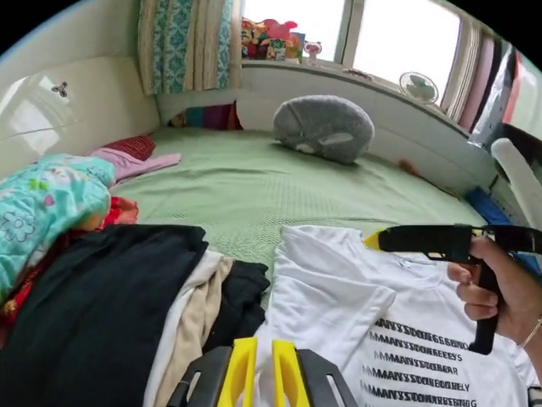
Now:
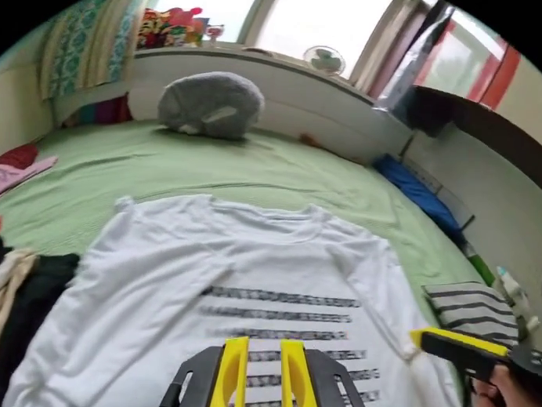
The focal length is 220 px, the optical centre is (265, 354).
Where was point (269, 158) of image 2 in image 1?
[383, 189]
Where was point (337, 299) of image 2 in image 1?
[453, 340]
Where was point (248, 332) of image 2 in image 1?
[398, 358]
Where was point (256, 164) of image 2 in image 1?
[375, 195]
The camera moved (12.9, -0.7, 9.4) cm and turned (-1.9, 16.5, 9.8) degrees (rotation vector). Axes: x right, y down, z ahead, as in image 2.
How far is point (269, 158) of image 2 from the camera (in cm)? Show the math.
Same point in image 1: (383, 189)
Lens distortion: too large to triangulate
Depth by eye ≈ 61.5 cm
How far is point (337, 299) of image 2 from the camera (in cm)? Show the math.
Same point in image 1: (453, 340)
Lens distortion: too large to triangulate
Depth by eye ≈ 31.5 cm
